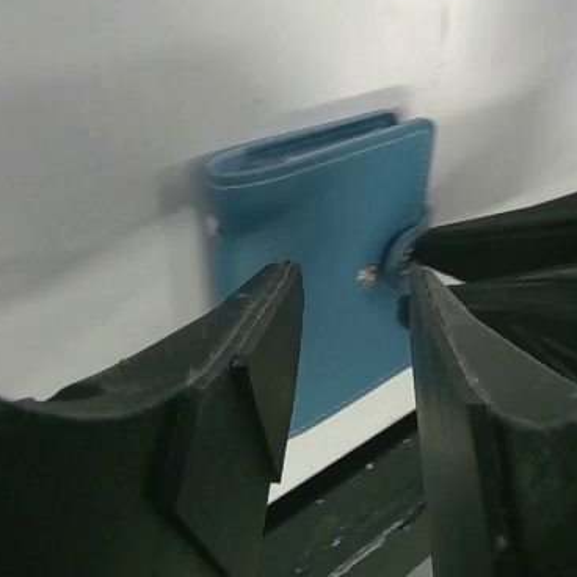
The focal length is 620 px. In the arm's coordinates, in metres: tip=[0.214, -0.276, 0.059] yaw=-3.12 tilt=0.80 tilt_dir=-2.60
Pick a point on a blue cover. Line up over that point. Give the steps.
Blue cover: at (328, 196)
Spot straight below the gripper: (276, 218)
Offset right in the picture ≈ 0.017 m
Offset up in the picture ≈ 0.001 m
Picture right, in the arm's axes = (cos(yaw), sin(yaw)) = (cos(-3.12), sin(-3.12)) = (-1.000, -0.022)
Picture up, in the arm's axes = (-sin(yaw), cos(yaw)) = (0.022, -1.000)
Move = offset right * picture right + offset up * picture up = 0.017 * (-1.000, -0.022) + 0.001 * (0.022, -1.000) = (-0.017, -0.001) m
New position = tip + move = (0.214, -0.276) + (-0.017, -0.001) = (0.197, -0.277) m
Distance to move = sqrt((-0.017)^2 + (-0.001)^2) = 0.017 m
Lined up before moving (within 0.02 m)? 0.017 < 0.02, so yes
